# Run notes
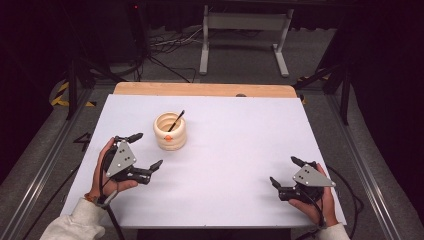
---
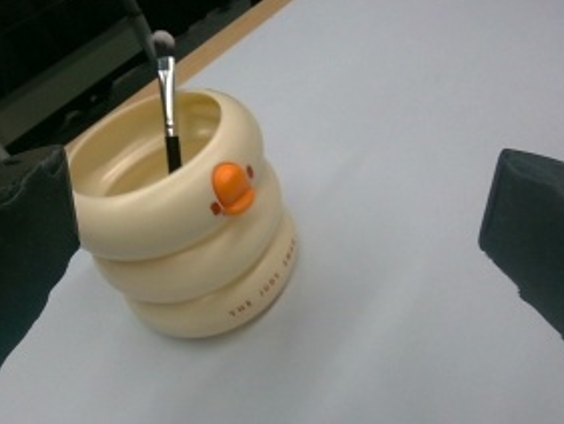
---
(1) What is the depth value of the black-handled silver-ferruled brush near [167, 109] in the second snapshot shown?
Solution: 0.224 m
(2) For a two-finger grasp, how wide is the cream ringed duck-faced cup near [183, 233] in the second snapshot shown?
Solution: 0.091 m
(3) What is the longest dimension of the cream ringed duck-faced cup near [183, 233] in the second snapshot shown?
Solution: 0.130 m
